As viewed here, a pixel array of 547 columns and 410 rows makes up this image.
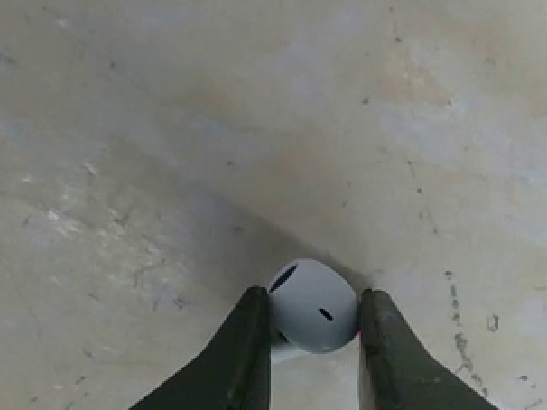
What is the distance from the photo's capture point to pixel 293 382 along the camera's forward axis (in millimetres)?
161

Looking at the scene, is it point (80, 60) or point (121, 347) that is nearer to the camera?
point (80, 60)

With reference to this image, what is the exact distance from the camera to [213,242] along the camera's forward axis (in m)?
0.147

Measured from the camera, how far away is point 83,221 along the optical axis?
0.146 metres

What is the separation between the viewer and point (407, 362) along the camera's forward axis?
0.109 metres

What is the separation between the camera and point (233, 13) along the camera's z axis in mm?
130

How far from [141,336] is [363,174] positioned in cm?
5.5

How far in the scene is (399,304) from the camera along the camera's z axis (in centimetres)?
15.3

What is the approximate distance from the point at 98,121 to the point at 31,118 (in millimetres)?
11

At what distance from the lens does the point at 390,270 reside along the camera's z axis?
15.0 cm

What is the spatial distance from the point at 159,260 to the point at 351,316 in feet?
0.124

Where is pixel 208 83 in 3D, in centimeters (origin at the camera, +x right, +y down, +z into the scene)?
(-1.1, -2.1, 13.5)

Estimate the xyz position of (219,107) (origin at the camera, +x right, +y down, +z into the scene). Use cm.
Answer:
(-0.9, -1.7, 13.6)

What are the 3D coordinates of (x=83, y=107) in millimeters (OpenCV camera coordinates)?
(-32, -17, 136)

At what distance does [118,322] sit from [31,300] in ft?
0.055

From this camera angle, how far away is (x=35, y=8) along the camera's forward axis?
0.130 metres

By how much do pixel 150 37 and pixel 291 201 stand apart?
38mm

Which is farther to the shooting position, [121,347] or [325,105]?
[121,347]

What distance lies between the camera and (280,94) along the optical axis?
5.33 inches
